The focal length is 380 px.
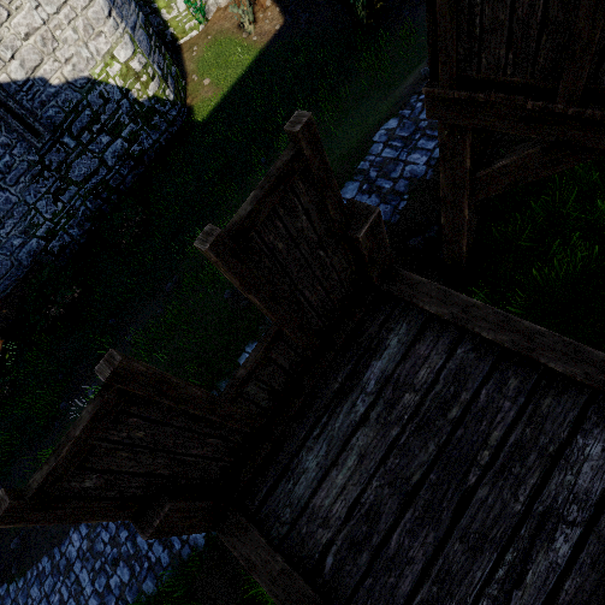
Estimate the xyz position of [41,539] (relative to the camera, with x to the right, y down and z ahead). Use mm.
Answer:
(-6849, 6212, 9506)

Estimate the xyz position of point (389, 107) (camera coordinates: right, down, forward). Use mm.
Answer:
(1943, -4443, 9054)

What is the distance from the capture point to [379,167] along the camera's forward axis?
814 centimetres

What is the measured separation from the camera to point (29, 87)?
11.9 m

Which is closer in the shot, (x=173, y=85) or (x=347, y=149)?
(x=347, y=149)

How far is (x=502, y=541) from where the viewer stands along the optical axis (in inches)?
121

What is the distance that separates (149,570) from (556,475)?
8103 mm

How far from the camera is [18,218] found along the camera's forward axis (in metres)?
13.1

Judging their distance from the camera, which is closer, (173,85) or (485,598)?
(485,598)

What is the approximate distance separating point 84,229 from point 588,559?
56.0 ft

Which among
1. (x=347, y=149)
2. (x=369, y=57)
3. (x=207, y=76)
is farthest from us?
(x=207, y=76)

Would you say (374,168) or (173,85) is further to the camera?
(173,85)

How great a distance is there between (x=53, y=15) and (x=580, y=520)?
1689 centimetres

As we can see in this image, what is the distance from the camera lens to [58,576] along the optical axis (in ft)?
28.7

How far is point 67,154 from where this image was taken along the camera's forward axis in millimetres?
13558

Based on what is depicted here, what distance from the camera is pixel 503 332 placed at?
3.67 m

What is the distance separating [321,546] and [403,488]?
903mm

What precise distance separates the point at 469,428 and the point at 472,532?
2.66ft

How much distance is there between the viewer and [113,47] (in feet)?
43.8

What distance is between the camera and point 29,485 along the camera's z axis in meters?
2.07

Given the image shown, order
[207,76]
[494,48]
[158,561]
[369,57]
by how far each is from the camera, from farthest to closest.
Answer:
[207,76], [369,57], [158,561], [494,48]

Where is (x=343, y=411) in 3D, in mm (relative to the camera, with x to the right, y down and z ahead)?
(399, 1111, 3899)

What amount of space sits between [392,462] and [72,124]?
1538 centimetres
